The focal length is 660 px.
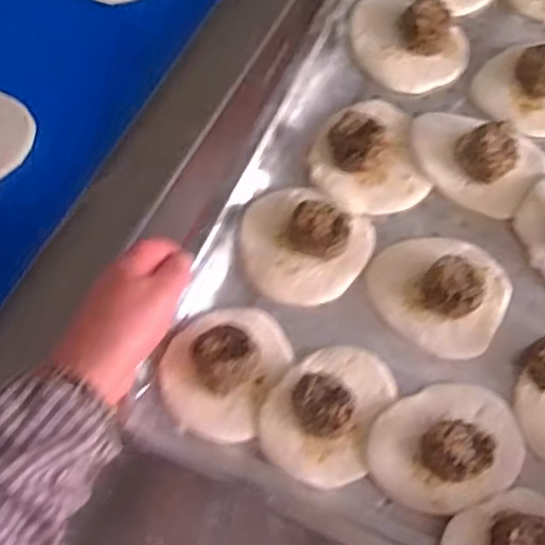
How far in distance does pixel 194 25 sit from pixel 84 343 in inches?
13.43

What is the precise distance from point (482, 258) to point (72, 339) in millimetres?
285

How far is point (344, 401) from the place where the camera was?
0.411 metres

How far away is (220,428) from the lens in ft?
1.388

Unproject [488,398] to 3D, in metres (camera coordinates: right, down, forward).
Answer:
(0.148, 0.086, 0.441)

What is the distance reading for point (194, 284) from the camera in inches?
17.90

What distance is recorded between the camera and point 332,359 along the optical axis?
0.447 m

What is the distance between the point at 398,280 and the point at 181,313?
15.4cm

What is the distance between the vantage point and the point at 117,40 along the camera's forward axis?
0.600m

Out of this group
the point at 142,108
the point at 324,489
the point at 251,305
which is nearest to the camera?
the point at 324,489

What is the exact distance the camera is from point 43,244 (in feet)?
1.688

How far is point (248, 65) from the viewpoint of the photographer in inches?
23.56

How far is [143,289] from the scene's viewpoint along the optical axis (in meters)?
0.404

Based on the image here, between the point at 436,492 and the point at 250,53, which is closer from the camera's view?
the point at 436,492

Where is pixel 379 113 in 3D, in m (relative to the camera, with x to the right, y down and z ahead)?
(0.081, -0.119, 0.507)

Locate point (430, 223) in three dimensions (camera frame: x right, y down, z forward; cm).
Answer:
(11.8, -3.6, 49.4)

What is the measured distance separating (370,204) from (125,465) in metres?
0.266

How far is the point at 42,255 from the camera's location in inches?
20.18

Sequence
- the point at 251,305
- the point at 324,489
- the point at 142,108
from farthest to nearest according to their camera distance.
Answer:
the point at 142,108 > the point at 251,305 > the point at 324,489

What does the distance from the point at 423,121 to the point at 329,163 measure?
3.28 inches

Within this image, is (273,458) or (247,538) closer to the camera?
(273,458)

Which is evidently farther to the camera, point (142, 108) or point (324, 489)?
point (142, 108)

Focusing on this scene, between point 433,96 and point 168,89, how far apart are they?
224 mm
